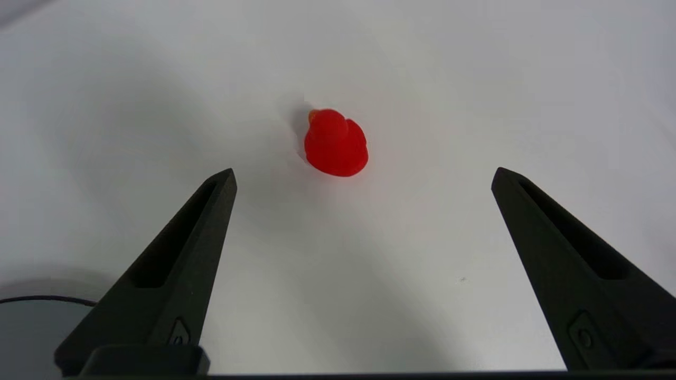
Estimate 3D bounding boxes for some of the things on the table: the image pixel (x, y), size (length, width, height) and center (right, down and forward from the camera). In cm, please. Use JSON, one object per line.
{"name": "red rubber duck", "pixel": [335, 144], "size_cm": [4.5, 3.8, 4.3], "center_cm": [-0.1, -3.0, 24.9]}

